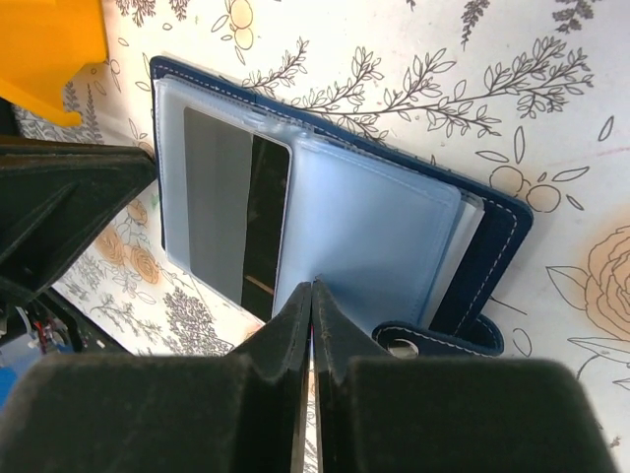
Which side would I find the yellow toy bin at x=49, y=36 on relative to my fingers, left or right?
left
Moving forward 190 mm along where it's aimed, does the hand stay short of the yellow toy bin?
no
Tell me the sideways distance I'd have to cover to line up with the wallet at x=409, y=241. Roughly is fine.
32 mm to the right
